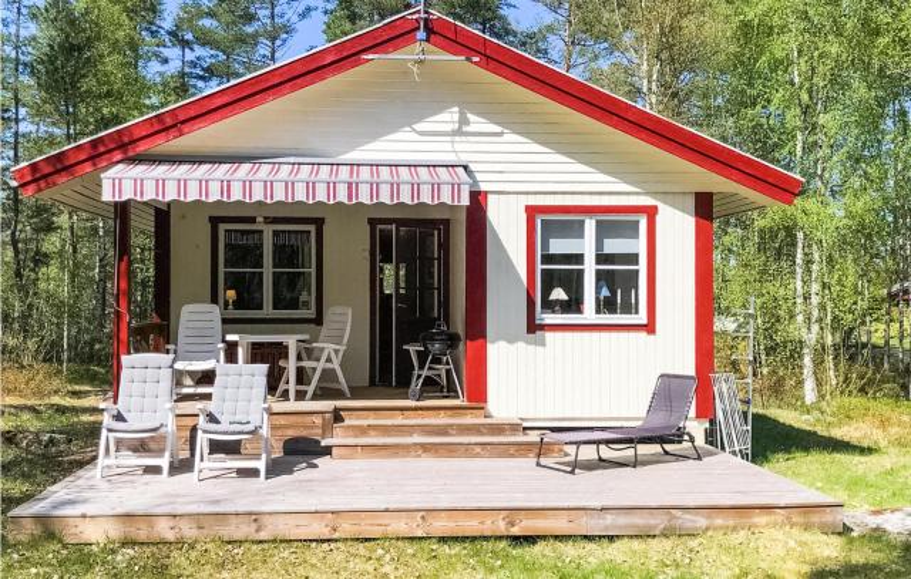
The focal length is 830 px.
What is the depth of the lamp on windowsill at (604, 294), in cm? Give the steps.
Opposite edges: (603, 279), (603, 314)
Actual size ≈ 39.5 cm
Size in the image = 314 − 279 = 35 px
Depth = focal length × actual size / size in the image = 830 × 39.5 / 35 = 936.7 cm
